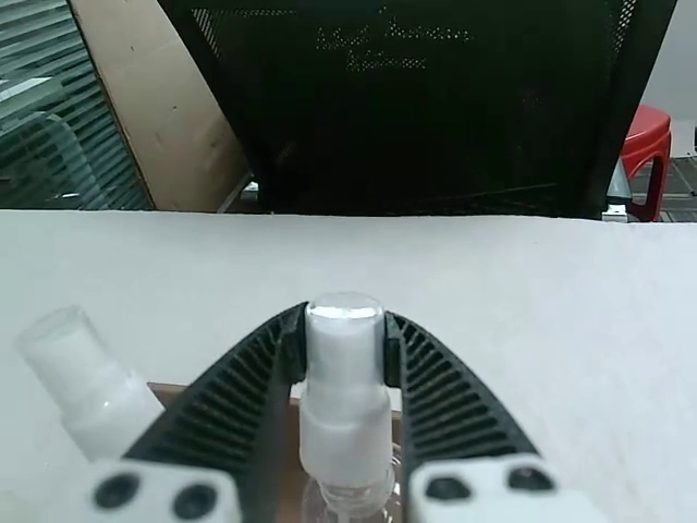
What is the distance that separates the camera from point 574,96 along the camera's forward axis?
0.51 m

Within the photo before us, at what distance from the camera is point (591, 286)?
1.125ft

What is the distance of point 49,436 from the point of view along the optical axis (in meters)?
0.28

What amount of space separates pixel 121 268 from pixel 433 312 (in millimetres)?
268

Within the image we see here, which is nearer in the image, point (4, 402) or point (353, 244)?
point (4, 402)

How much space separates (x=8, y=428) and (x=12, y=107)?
41.43 inches

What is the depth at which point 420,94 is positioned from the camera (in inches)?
20.26

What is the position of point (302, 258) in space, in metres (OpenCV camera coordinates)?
(-0.049, -0.003, 0.406)

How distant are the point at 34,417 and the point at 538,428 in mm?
290

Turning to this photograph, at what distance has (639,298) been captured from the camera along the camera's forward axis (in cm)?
32.7

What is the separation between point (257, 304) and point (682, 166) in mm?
2002

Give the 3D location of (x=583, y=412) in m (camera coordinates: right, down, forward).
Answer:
(0.117, 0.080, 0.261)

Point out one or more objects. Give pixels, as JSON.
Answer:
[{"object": "bottle", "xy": [349, 495]}]

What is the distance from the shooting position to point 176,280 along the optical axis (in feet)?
1.30

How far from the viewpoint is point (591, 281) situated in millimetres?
346

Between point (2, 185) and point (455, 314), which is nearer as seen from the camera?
point (455, 314)

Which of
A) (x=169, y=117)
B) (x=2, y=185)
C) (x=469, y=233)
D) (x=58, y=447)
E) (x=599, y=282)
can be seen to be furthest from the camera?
(x=169, y=117)

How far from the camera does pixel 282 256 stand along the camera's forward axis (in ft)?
1.35
